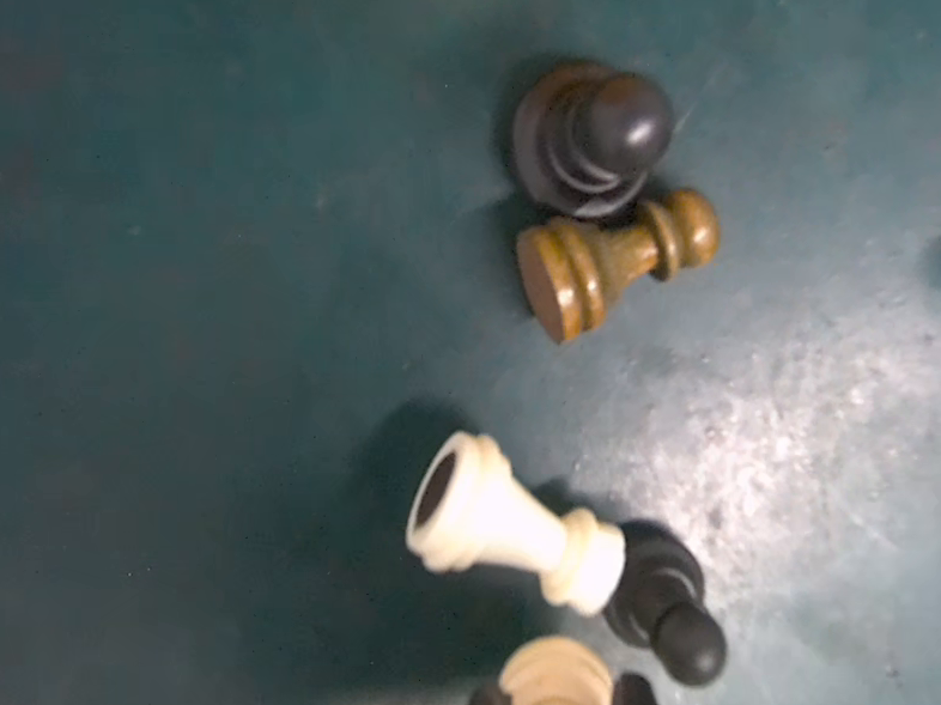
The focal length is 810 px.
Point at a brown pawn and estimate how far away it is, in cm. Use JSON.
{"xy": [580, 263], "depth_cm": 10.3}
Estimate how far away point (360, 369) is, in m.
0.112
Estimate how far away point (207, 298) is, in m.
0.109
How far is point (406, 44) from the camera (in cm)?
11.1
